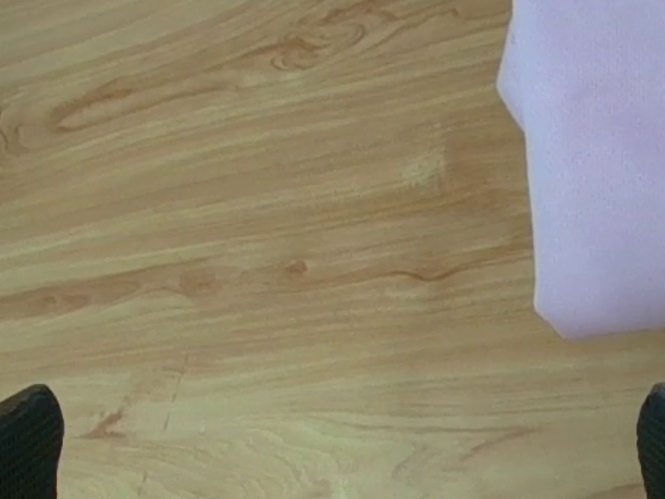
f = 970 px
Relative to the surface at <271, 239>, the surface at <109, 12> is further back by 0.085 meters.
Of the pair the surface at <322, 94> and the surface at <378, 431>, the one farther out is the surface at <322, 94>.
Behind the surface at <426, 171>, at a greater camera distance, sits the surface at <212, 105>, by 0.062 meters.
Seen from the camera, the surface at <495, 356> lies at a depth of 0.346 meters.
